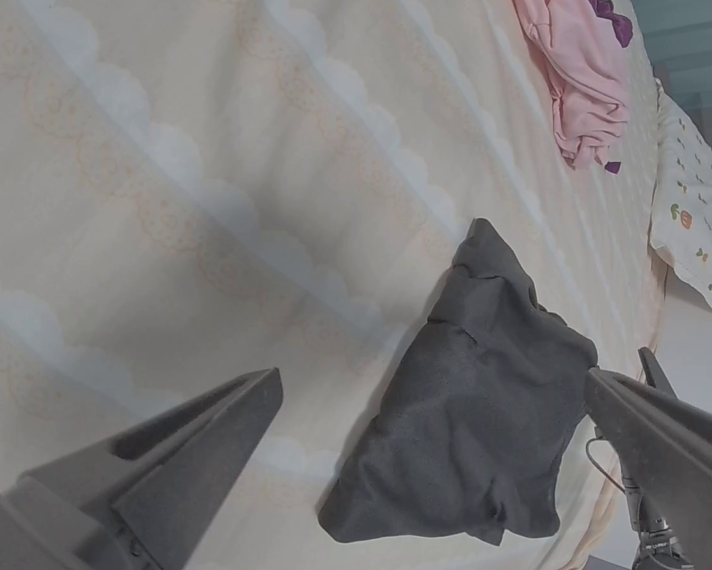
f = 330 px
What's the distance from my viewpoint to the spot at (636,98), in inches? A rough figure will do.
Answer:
About 19 in from the camera.
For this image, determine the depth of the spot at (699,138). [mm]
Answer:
The camera is 659 mm from the spot at (699,138).
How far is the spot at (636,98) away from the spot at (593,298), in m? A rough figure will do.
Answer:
I'd say 0.55 m.
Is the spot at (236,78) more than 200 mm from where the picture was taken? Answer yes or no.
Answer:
no
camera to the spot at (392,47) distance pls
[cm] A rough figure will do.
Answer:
Roughly 15 cm from the viewpoint.
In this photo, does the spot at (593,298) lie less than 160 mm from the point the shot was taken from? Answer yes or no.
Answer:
no
